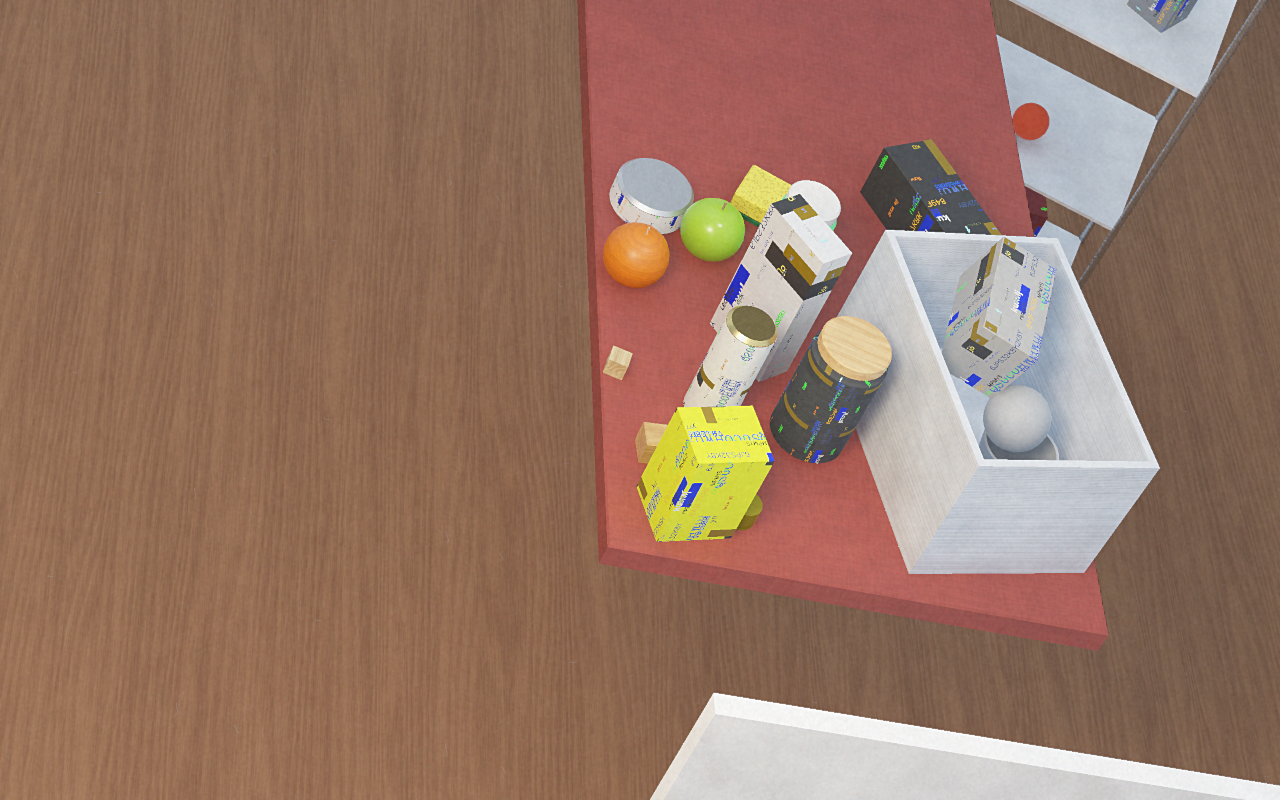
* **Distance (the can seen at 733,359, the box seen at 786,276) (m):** 0.1
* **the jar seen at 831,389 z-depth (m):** 2.7
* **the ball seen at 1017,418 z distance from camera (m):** 2.7
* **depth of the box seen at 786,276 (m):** 2.8
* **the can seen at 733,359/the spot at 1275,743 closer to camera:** can seen at 733,359
